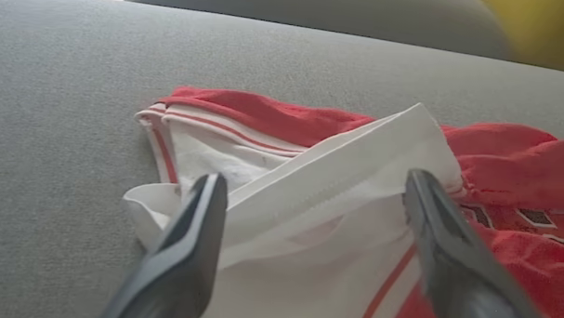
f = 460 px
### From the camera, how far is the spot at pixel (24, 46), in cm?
30.2cm

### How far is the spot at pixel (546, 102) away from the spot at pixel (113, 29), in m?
0.376m

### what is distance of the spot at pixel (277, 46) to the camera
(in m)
0.372m

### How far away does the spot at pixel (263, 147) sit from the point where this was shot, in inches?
9.5in

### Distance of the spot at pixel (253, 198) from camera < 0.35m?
yep

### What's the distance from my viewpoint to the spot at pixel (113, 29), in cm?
34.1cm

